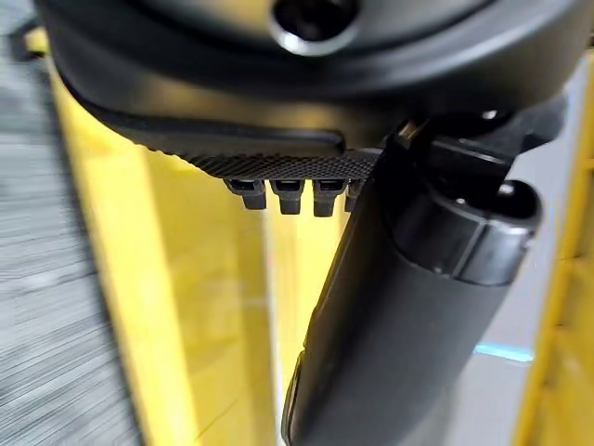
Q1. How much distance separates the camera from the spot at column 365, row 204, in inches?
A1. 2.8 in

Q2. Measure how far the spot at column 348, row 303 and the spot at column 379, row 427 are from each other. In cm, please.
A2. 4.7 cm

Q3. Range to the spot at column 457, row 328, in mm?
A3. 63 mm

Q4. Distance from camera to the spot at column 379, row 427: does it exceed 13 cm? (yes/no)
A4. no

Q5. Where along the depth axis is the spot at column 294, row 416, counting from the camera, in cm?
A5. 9.7 cm

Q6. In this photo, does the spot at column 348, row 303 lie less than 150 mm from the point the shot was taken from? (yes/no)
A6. yes

